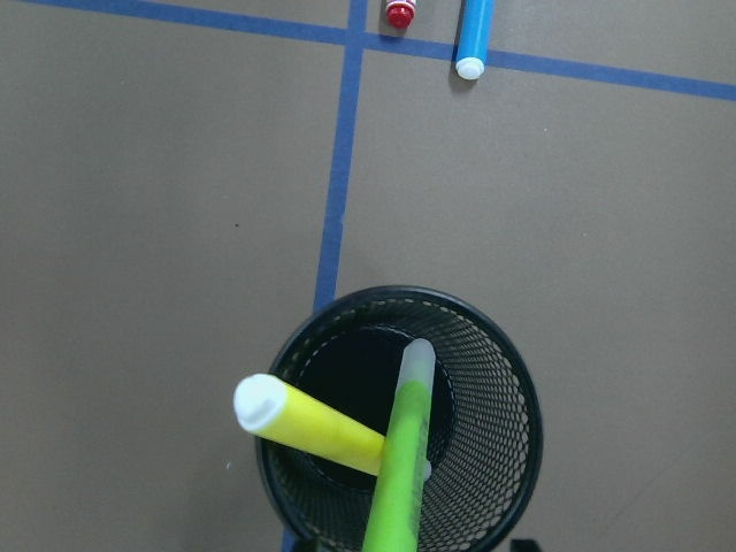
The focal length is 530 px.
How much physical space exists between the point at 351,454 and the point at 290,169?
15.6cm

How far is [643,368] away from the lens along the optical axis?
27.6cm

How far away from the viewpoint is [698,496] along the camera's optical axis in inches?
10.53

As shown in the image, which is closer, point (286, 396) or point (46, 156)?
point (286, 396)

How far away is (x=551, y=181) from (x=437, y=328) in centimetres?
12.5

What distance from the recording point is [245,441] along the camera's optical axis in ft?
0.833

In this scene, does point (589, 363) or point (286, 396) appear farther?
point (589, 363)

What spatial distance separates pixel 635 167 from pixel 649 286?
0.067 metres

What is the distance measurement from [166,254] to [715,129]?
31.2cm

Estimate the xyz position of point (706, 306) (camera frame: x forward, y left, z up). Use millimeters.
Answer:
(285, -182, -17)

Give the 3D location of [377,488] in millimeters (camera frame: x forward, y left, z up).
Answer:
(167, -3, -68)

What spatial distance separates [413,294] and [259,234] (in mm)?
122

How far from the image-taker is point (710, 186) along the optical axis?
0.297m

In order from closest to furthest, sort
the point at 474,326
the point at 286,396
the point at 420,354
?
1. the point at 286,396
2. the point at 474,326
3. the point at 420,354

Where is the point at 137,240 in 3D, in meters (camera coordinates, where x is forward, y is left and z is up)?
(0.265, 0.116, 0.017)

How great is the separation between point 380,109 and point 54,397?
21.7 cm

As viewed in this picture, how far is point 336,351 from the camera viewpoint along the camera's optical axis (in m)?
0.262

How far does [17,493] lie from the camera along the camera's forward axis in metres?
0.242

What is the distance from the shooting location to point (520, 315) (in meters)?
0.276

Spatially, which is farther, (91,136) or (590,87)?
(590,87)

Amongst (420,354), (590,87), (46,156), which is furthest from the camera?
(590,87)

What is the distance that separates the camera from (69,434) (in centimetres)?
24.8

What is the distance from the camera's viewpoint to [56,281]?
25.9 cm
